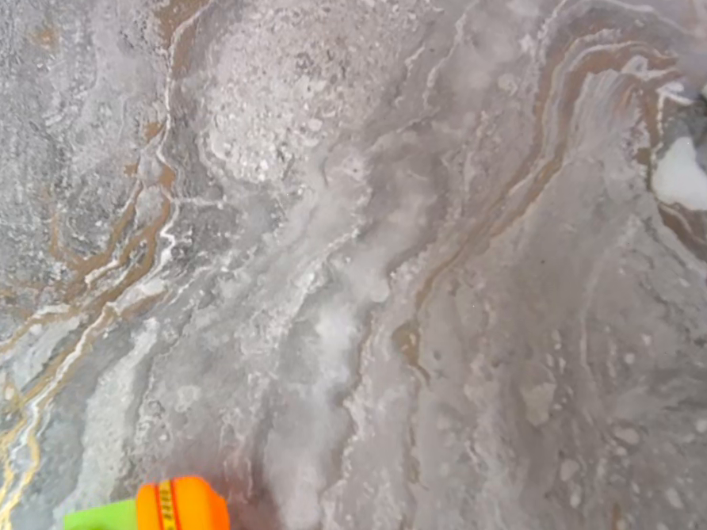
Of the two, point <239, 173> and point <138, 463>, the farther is point <239, 173>.
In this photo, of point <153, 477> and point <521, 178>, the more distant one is point <521, 178>.
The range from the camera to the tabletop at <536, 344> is 0.149m.
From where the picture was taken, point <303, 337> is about 0.137m away.
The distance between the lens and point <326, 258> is 0.146m.
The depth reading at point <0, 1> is 0.156m.
